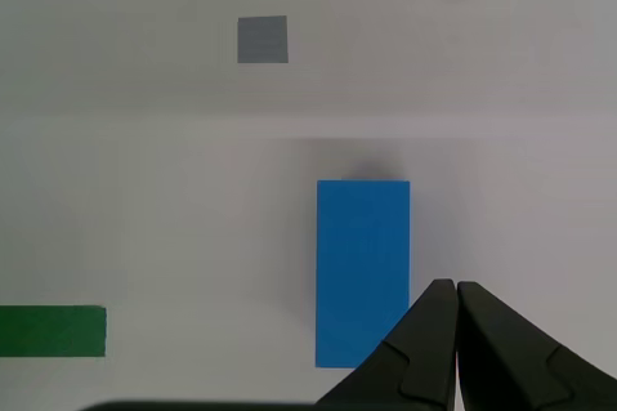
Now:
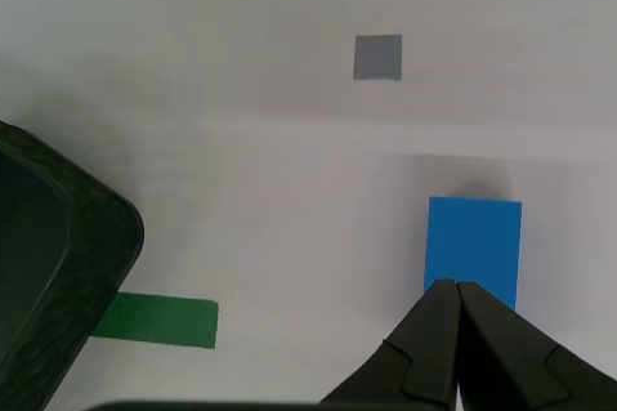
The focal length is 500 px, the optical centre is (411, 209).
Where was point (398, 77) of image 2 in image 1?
[285, 61]
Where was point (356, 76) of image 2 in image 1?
[239, 60]
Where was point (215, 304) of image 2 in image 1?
[102, 309]
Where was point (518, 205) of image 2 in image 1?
[407, 186]
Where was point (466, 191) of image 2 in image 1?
[361, 175]
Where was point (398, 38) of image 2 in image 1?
[283, 19]
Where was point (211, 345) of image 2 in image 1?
[101, 353]
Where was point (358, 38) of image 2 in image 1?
[241, 20]
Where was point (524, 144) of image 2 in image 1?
[416, 126]
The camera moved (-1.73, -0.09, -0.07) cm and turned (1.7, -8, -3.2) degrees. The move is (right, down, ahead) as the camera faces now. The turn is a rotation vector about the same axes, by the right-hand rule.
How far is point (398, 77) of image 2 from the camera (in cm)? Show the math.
Same point in image 1: (285, 61)
Lens distortion: small
Without the rotation = (285, 61) rotated by (-1.7, 8, 3.2) degrees = (366, 76)
Disparity in x = 366 − 398 = -32 px
Pixels from centre = 366 − 411 = -45 px
Depth = (focal length × move right − pixels from centre × move ahead) / disparity = (500 × (-1.73) − (-45) × (-0.07)) / (-32) = (-865 − 3.15) / (-32) = -868.15 / (-32) = 27.1 cm
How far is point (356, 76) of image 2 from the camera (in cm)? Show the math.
Same point in image 1: (239, 60)
Lens distortion: small
Without the rotation = (239, 60) rotated by (-1.7, 8, 3.2) degrees = (323, 74)
Disparity in x = 323 − 356 = -33 px
Pixels from centre = 323 − 411 = -88 px
Depth = (focal length × move right − pixels from centre × move ahead) / disparity = (500 × (-1.73) − (-88) × (-0.07)) / (-33) = (-865 − 6.16) / (-33) = -871.16 / (-33) = 26.4 cm
